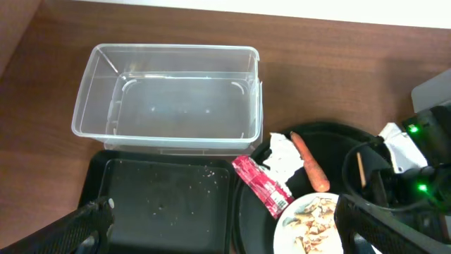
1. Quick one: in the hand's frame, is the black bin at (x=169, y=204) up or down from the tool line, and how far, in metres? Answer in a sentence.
The up/down move of the end effector in its own frame that lines it up with the black bin at (x=169, y=204) is 0.252 m down.
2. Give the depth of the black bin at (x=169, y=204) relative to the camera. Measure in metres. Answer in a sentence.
The black bin at (x=169, y=204) appears at a camera distance of 0.435 m.
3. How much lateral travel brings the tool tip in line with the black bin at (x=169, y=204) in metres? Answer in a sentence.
The lateral offset of the black bin at (x=169, y=204) from the gripper fingertips is 0.107 m to the left.
